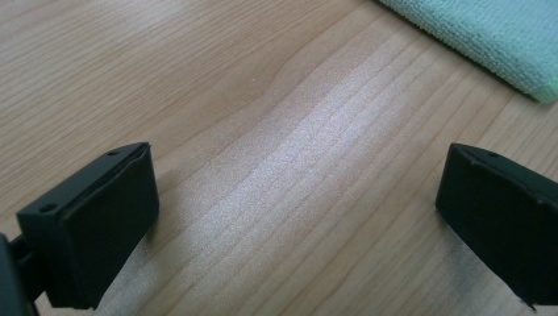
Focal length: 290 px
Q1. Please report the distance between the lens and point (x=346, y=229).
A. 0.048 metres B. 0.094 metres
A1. B.

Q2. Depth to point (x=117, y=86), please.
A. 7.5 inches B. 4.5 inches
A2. B.

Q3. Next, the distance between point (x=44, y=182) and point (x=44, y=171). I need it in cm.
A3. 0.4 centimetres.

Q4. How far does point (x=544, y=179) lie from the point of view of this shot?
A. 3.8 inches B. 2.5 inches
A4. B.

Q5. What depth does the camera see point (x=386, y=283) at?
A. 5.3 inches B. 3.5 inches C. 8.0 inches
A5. B.

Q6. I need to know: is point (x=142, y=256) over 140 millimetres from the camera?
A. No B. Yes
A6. A.

